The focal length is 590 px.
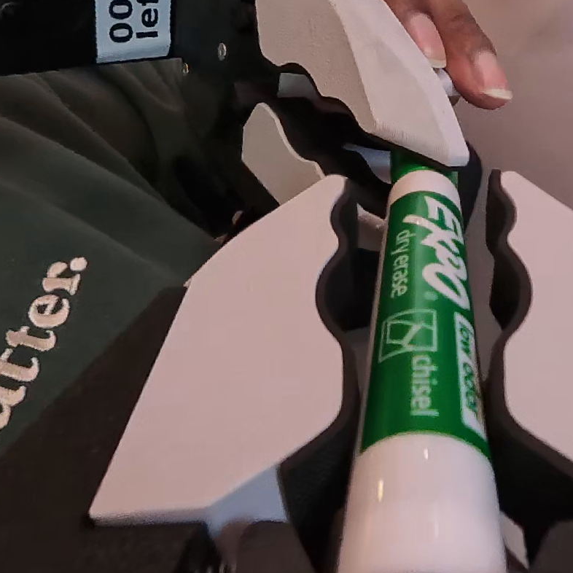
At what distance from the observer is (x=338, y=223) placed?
0.117 m

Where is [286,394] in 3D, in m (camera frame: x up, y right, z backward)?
(-0.013, 0.001, -0.080)

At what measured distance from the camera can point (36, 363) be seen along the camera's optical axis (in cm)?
20.9

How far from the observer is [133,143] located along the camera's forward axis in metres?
0.376

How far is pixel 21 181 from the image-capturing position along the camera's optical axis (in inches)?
11.20

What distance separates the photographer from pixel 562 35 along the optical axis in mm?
311

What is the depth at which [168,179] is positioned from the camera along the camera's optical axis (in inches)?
15.18

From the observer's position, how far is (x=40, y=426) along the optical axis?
0.272ft

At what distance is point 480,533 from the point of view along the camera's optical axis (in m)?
0.061

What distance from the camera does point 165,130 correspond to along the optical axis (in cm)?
38.4
